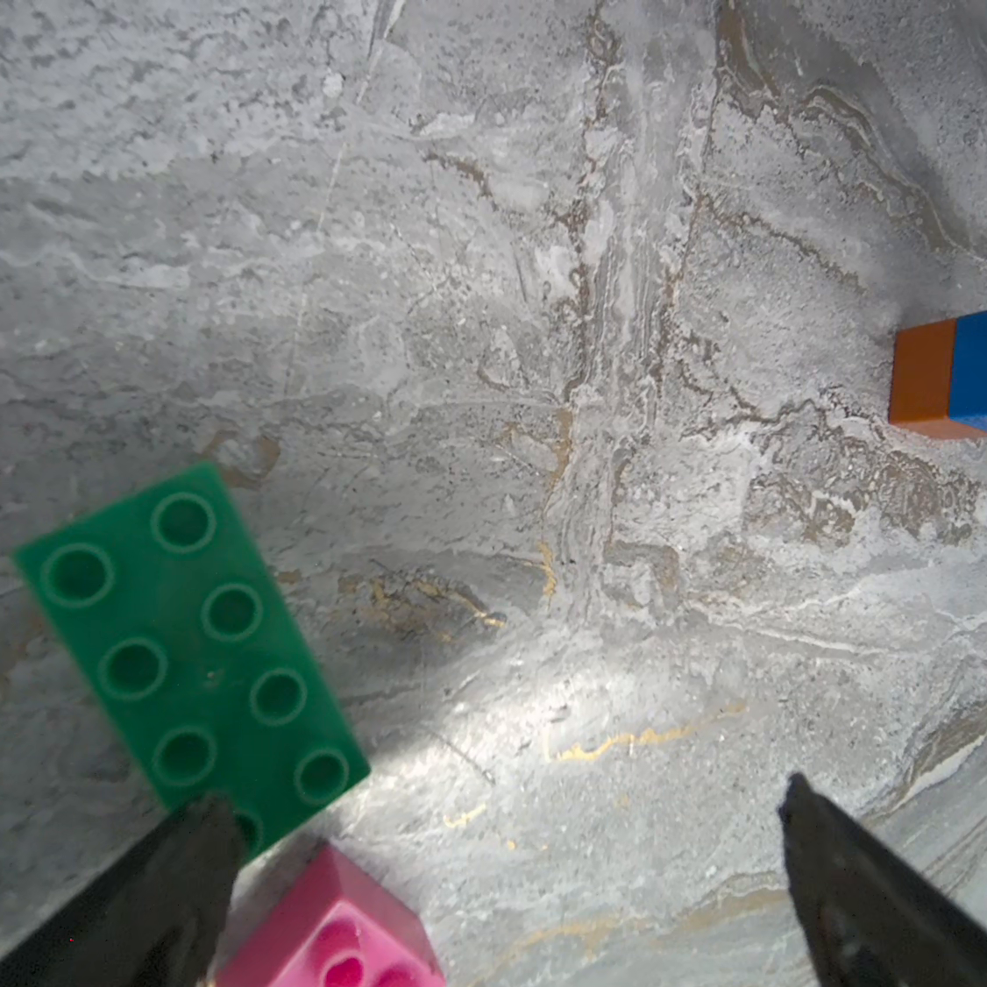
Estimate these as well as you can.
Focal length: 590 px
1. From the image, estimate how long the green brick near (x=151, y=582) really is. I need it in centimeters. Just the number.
6.1
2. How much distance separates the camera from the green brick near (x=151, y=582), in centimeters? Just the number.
9.6
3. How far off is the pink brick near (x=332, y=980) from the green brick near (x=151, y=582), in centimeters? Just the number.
7.8
